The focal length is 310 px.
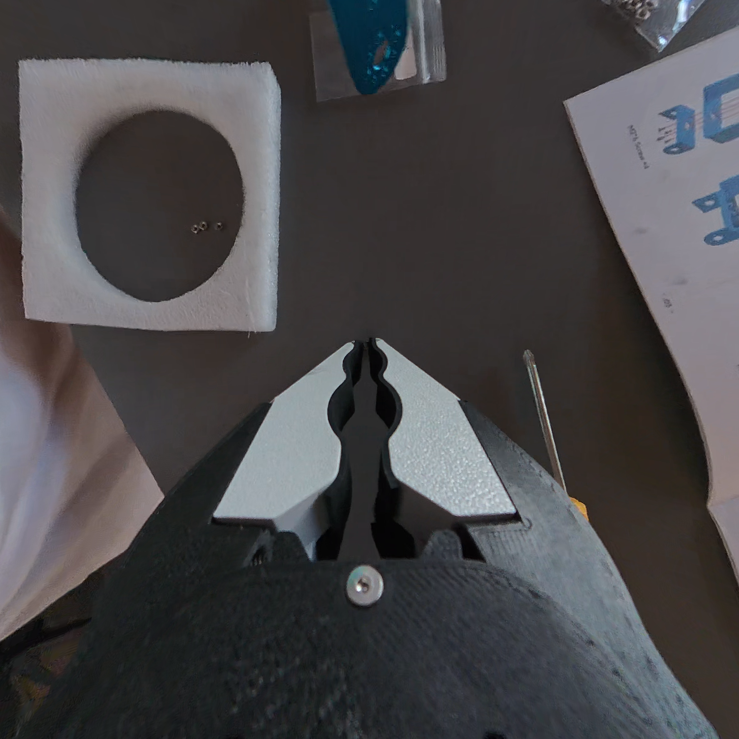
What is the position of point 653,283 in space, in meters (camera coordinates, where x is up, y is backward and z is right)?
(0.040, -0.144, 0.132)

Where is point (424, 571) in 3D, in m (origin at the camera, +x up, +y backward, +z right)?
(-0.034, -0.052, 0.009)

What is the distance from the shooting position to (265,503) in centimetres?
6.7

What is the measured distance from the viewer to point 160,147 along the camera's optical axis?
0.499ft

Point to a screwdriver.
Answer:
[544,416]

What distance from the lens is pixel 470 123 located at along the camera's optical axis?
0.15 meters

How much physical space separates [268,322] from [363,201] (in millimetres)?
75

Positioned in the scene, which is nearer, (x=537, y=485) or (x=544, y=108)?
(x=537, y=485)

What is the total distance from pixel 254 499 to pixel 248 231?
12.4 centimetres

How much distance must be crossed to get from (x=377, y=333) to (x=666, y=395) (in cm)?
14.4

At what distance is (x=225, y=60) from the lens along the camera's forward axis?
0.15 meters

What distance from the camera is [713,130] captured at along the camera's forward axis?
142mm

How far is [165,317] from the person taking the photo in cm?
15.0

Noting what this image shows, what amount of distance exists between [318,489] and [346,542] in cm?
11.0

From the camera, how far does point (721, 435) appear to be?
0.461 feet

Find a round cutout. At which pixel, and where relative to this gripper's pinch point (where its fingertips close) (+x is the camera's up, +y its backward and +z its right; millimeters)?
(160, 205), offset (68, -1, -102)

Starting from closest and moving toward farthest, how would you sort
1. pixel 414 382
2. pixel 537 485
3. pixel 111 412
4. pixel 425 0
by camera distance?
pixel 537 485
pixel 414 382
pixel 425 0
pixel 111 412

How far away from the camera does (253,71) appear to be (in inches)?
5.51

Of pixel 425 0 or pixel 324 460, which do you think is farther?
pixel 425 0
